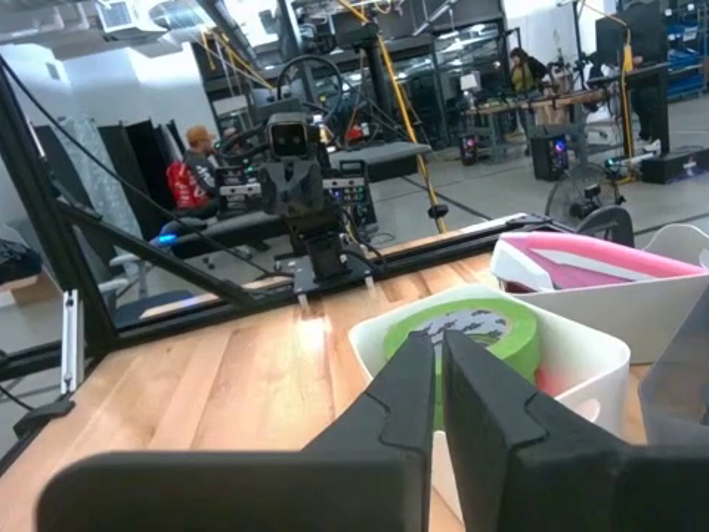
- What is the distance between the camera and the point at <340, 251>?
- It's about 76.3 cm away.
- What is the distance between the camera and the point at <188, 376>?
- It's about 60.8 cm away.
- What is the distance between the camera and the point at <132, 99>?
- It's about 425.7 cm away.
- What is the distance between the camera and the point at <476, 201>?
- It's about 445.4 cm away.
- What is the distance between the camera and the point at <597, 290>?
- It's about 37.5 cm away.
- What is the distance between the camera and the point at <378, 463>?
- It's about 3.5 cm away.
